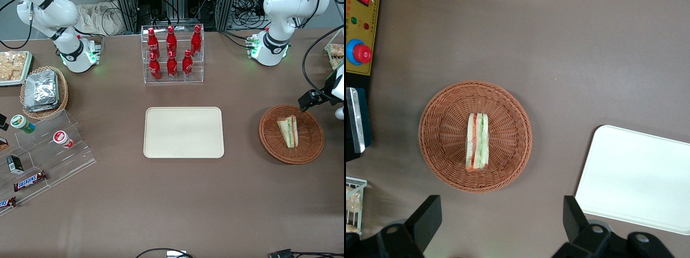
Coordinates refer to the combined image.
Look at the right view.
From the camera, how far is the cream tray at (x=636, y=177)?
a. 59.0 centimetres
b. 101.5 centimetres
a. 59.0 centimetres
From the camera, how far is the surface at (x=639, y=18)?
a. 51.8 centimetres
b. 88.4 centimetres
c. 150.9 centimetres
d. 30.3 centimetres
a. 51.8 centimetres
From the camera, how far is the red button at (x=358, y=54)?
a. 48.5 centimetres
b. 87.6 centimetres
a. 48.5 centimetres
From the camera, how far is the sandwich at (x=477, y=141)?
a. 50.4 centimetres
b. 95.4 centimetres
a. 50.4 centimetres
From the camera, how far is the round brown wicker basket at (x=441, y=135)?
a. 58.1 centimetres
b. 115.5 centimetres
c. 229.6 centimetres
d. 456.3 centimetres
a. 58.1 centimetres
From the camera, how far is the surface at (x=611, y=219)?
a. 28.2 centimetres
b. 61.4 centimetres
b. 61.4 centimetres
